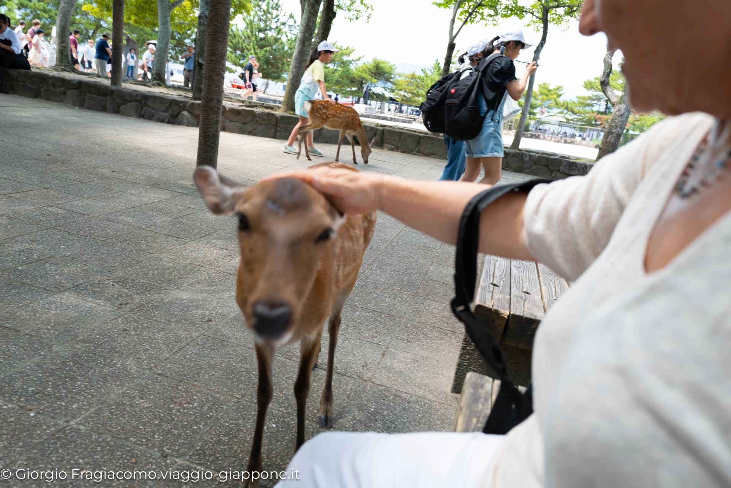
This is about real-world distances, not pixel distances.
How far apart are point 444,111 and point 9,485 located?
5.45 meters

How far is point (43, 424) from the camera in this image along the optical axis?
2.33 metres

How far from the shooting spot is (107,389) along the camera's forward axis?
2.64 meters

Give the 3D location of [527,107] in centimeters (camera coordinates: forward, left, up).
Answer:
(1906, -622, 522)

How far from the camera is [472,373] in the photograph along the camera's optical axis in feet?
7.78

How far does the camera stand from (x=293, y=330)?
1489 millimetres

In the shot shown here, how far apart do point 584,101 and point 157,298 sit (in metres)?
61.1

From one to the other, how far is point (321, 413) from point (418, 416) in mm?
560

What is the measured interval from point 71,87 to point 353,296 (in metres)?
11.5

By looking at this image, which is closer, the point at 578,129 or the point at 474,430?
the point at 474,430

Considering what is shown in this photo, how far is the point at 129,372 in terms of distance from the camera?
2814mm

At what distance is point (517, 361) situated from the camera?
9.91ft

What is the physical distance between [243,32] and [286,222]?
5602 cm

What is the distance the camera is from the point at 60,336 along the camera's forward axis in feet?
9.86

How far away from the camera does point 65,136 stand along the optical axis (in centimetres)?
848

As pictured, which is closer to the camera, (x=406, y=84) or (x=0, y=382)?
(x=0, y=382)

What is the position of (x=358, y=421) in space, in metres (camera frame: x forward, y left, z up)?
(2.79, 0.04, -0.99)

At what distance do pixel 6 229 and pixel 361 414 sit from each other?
3591 mm

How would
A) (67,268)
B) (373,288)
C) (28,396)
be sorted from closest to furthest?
(28,396) < (67,268) < (373,288)

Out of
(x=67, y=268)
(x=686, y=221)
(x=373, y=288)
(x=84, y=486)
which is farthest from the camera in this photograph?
(x=373, y=288)

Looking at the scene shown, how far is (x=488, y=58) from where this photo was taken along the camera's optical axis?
19.2ft

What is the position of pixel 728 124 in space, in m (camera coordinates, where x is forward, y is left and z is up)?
(0.93, -0.68, 0.22)
